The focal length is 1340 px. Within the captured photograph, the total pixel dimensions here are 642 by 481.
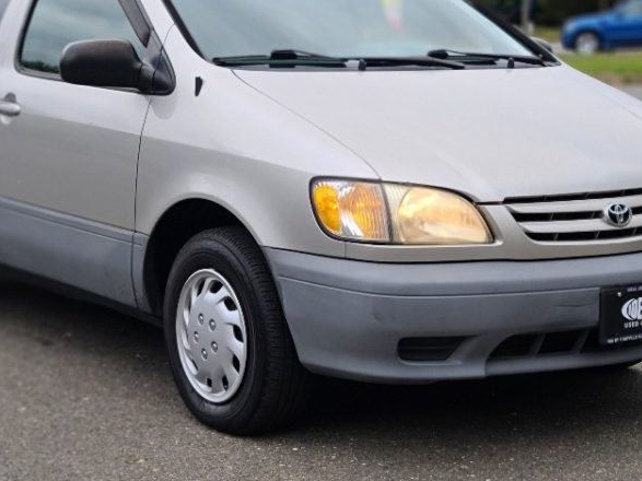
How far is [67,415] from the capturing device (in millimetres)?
4613

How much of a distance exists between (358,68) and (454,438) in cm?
131

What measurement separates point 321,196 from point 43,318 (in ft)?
8.47

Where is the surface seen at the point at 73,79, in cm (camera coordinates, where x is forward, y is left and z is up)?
(457, 85, 55)

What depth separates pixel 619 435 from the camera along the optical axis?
14.2 feet

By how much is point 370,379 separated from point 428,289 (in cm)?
34

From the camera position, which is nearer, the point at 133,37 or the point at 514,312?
the point at 514,312

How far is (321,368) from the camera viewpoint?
4.00m

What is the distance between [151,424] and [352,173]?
119 centimetres

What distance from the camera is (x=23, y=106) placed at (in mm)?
5188

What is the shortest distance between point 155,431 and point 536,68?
1.93 meters

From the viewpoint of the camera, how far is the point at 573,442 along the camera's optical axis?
427 centimetres

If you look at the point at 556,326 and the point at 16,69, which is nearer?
the point at 556,326

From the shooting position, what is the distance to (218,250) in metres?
4.25

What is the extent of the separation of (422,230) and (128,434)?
124 cm

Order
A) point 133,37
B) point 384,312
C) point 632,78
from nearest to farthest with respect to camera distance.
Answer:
1. point 384,312
2. point 133,37
3. point 632,78

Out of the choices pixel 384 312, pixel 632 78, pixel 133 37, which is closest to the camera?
pixel 384 312

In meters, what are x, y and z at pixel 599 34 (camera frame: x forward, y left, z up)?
(27.72, -5.74, 4.25)

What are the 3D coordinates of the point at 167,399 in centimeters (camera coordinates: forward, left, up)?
(478, 54, -57)

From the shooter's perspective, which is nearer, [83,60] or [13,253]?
[83,60]

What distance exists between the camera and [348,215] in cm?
392

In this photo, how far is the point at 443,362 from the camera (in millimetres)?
3965

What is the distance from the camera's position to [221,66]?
452 cm
